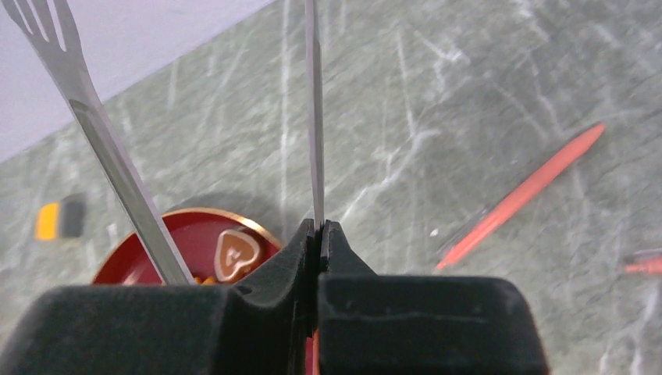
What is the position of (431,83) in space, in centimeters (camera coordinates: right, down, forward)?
(7.6, -8.2, 27.1)

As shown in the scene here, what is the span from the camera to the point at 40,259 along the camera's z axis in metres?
0.417

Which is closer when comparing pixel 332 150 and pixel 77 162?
pixel 332 150

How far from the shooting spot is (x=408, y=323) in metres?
0.031

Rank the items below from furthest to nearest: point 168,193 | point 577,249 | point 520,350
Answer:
point 168,193 > point 577,249 > point 520,350

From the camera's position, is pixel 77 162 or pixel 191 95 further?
pixel 77 162

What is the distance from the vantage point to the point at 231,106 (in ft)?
1.129

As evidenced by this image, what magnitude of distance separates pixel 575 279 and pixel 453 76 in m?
0.166

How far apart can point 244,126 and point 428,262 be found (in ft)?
0.698

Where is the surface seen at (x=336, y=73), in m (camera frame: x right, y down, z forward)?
(0.000, -0.102, 0.305)

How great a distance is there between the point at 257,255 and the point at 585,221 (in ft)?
0.796

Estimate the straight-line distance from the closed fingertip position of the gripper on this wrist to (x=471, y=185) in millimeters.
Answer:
144

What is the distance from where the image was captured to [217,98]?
352 millimetres

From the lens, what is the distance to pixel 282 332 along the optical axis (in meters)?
0.050

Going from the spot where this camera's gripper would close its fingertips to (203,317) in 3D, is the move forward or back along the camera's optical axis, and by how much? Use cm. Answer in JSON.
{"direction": "back", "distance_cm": 11.7}

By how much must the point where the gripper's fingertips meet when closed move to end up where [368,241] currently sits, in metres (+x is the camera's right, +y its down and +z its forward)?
(0.030, 0.025, 0.120)

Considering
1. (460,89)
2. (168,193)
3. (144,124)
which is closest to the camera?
(460,89)

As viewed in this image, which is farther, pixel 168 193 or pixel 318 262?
pixel 168 193

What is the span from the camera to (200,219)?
0.318 meters

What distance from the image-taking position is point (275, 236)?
29.8 cm

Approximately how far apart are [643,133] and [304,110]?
0.817ft

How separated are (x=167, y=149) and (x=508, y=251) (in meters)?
0.342

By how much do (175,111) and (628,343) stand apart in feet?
1.412

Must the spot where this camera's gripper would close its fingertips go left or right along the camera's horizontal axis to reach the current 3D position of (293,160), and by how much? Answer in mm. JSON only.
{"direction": "left", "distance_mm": 34}

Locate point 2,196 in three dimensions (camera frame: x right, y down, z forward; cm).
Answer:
(-46.9, 1.5, 47.0)

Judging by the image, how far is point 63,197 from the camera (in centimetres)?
42.0

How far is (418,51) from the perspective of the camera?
28.0 centimetres
